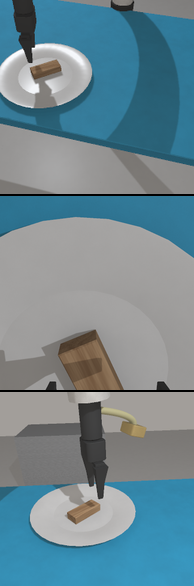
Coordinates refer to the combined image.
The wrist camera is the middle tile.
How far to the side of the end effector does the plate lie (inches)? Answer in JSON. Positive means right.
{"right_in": -0.9}
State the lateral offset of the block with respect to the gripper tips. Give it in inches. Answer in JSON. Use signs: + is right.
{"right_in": -0.4}
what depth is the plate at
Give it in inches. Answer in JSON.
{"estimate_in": 7.5}
